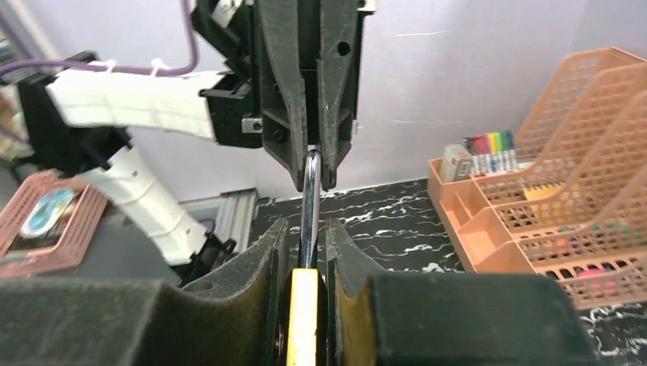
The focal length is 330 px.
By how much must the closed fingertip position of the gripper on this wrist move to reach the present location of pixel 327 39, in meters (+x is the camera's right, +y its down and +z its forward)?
(0.010, -0.098, 0.032)

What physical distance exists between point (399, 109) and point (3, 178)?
2628mm

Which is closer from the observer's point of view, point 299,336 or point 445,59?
point 299,336

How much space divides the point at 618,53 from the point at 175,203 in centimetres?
77.7

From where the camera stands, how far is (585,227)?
1.696 feet

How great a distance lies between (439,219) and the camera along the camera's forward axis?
2.290 ft

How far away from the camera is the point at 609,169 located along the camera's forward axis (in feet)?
1.794

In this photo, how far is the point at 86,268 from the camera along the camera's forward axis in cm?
75.1

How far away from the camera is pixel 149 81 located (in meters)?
0.336

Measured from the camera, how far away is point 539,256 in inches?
22.51

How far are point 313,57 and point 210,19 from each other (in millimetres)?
126

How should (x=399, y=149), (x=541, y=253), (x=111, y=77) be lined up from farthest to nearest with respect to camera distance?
1. (x=399, y=149)
2. (x=541, y=253)
3. (x=111, y=77)

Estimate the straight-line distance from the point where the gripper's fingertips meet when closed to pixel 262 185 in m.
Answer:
0.730

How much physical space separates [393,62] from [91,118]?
534mm

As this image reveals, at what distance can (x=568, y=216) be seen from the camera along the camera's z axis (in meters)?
0.618

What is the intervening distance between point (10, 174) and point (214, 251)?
2435 millimetres

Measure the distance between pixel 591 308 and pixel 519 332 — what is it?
0.652m

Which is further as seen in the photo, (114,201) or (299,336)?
(114,201)

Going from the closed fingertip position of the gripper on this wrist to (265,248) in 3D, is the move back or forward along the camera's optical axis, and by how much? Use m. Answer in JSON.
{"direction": "back", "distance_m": 0.044}

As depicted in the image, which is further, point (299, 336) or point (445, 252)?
point (445, 252)

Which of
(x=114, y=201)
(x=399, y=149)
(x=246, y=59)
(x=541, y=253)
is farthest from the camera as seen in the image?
(x=399, y=149)

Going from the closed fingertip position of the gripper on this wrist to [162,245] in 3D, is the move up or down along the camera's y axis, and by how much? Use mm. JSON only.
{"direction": "down", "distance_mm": 73}

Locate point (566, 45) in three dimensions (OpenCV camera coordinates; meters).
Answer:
(0.495, -0.288, 0.668)

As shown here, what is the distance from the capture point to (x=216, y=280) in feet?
0.257

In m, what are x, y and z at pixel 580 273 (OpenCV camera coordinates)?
(0.421, 0.143, 0.538)

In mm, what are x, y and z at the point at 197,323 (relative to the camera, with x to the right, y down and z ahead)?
(-18, 19, 45)

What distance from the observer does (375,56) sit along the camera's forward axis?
0.661 m
